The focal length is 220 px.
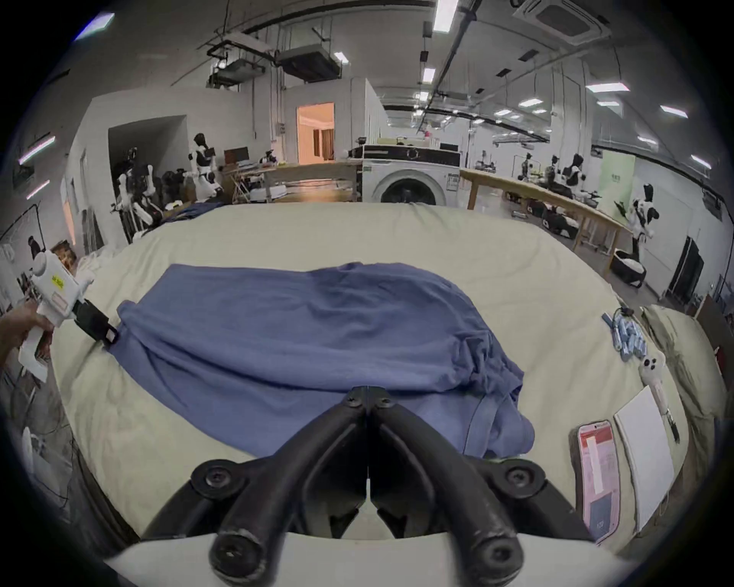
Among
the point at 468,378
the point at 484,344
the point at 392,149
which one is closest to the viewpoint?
the point at 468,378

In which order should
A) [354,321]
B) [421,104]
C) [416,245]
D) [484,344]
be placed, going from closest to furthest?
1. [484,344]
2. [354,321]
3. [416,245]
4. [421,104]

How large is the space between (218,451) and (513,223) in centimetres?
107.9

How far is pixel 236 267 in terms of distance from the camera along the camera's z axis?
409 millimetres

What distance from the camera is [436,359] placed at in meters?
0.222

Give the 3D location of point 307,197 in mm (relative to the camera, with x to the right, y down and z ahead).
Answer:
(-509, -823, 1708)

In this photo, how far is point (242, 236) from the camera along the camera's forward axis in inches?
22.01

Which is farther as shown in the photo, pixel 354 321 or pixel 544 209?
pixel 544 209

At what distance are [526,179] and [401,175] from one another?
5873mm

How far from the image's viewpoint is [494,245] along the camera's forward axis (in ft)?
1.708

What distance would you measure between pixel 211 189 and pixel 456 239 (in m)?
3.954

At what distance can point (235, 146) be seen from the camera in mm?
4062

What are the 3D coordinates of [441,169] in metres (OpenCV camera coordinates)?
(0.437, -0.722, 1.089)

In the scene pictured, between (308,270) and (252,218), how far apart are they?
1.712 feet

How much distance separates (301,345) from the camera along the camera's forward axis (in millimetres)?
249

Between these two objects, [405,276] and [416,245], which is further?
[416,245]

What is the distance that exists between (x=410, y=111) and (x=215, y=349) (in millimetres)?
8333

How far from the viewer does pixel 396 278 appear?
0.294m

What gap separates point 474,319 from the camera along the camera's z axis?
0.880 feet

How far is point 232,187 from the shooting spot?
11.930 feet

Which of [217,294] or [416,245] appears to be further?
[416,245]

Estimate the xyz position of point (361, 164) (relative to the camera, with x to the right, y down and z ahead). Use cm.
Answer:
(-3.3, -79.7, 119.2)

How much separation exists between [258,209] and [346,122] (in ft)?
18.792
